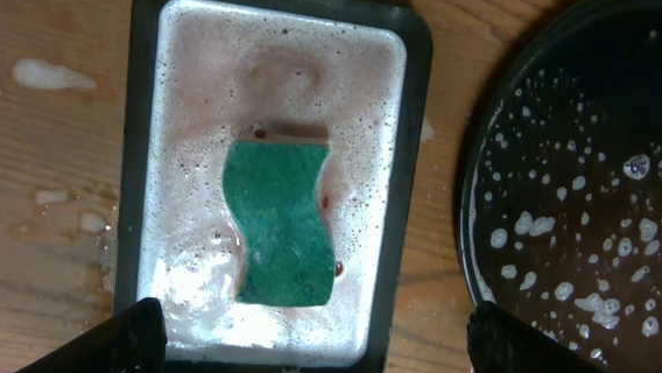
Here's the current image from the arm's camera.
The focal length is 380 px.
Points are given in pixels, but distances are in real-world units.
As the crow flies, pixel (x=309, y=145) to pixel (x=289, y=84) is 5 centimetres.
The range from the camera to pixel (x=542, y=309) is 33 centimetres.
The Euclidean distance from pixel (x=512, y=257) to the green sponge at (x=281, y=223) measures 20 centimetres.
The Euclidean distance from the grey metal tray at (x=281, y=82) to pixel (x=542, y=309) measures 29 centimetres.
The grey metal tray at (x=281, y=82) appears at a camera distance of 27 centimetres.
Of pixel (x=309, y=145) and pixel (x=154, y=359), the more remote from the camera is pixel (x=309, y=145).
Checking the green sponge at (x=281, y=223) against pixel (x=544, y=127), the one with less depth is the green sponge at (x=281, y=223).
